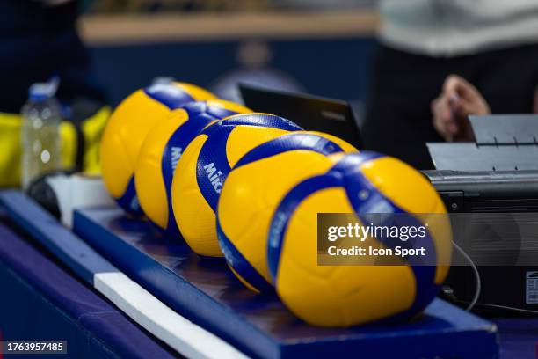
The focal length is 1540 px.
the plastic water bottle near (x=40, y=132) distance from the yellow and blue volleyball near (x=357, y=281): 5 feet
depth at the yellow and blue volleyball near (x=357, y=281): 6 feet
